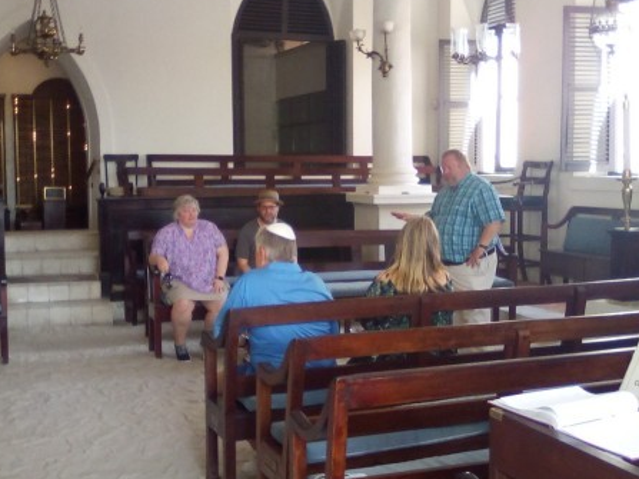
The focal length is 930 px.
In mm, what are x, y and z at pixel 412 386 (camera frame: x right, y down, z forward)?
(244, 386, 2436)

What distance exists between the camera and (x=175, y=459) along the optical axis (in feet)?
13.9

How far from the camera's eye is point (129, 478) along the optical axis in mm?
4007

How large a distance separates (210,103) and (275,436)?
27.4 ft

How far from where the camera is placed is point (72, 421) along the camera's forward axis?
16.1 ft

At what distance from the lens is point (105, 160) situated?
35.3 feet

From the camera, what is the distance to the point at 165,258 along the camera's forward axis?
6364mm

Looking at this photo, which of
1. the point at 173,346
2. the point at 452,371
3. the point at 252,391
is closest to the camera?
the point at 452,371

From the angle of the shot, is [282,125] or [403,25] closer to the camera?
[403,25]

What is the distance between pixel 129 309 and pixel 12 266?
5.87 ft

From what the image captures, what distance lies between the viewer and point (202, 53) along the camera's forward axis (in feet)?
36.4

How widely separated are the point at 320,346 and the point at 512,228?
699cm

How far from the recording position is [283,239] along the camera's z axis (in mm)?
3823

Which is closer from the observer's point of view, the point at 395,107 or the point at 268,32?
the point at 395,107

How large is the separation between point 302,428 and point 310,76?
32.7 feet

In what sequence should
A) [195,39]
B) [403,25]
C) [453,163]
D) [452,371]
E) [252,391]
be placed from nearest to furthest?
[452,371]
[252,391]
[453,163]
[403,25]
[195,39]

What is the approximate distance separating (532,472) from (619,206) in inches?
287

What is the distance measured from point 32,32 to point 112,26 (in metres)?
1.01

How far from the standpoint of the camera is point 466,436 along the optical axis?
2861 millimetres

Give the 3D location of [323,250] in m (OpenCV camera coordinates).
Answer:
(0.04, 0.11, 9.22)

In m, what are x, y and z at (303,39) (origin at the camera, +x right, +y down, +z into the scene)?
(-0.20, -2.54, 11.80)

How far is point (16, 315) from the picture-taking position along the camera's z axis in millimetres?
7642

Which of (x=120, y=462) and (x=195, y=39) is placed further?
(x=195, y=39)
